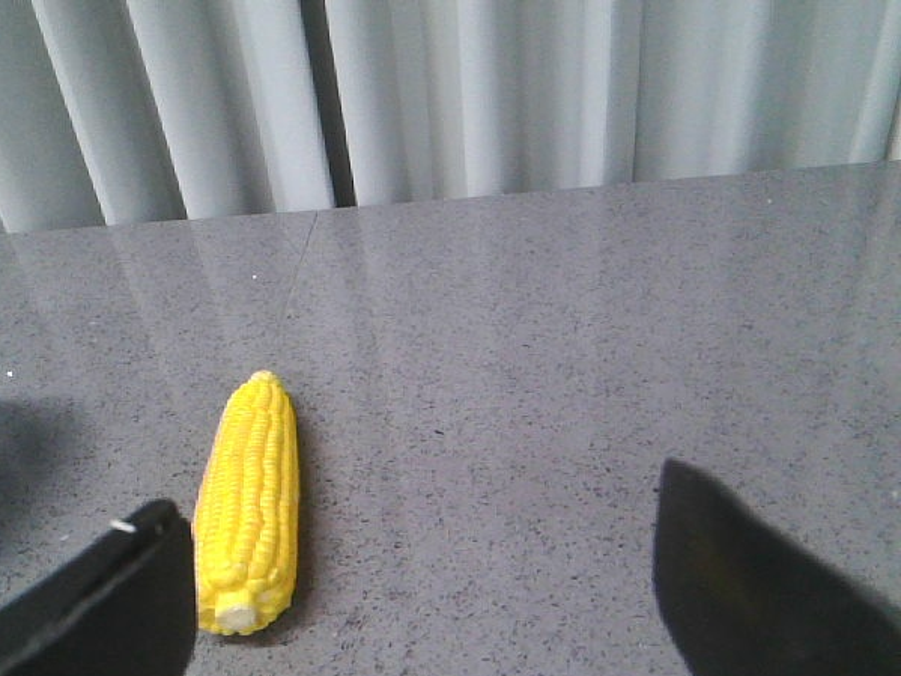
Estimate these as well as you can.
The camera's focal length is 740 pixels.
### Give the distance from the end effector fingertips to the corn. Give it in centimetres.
24.4 cm

